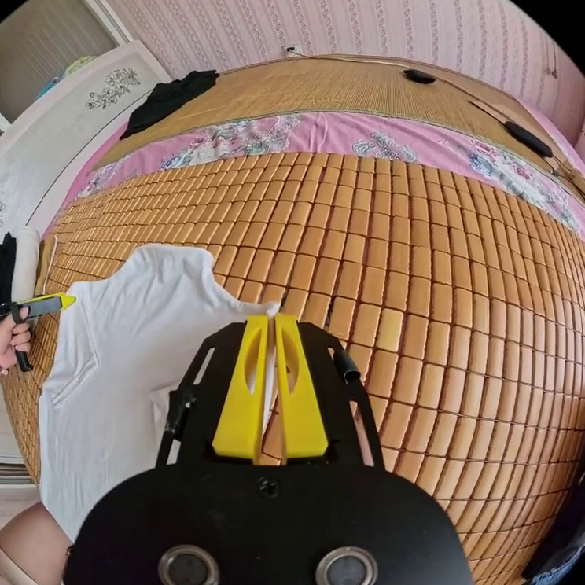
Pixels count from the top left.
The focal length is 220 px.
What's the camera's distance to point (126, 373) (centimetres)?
I'd estimate 24.2 centimetres.
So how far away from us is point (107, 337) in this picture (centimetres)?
About 27.2 centimetres.
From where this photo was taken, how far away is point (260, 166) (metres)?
Depth: 0.360 metres.
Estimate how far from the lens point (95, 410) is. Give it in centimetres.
22.0 centimetres, roughly.
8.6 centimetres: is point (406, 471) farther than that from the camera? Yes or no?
yes
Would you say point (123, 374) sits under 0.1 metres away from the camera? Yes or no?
no
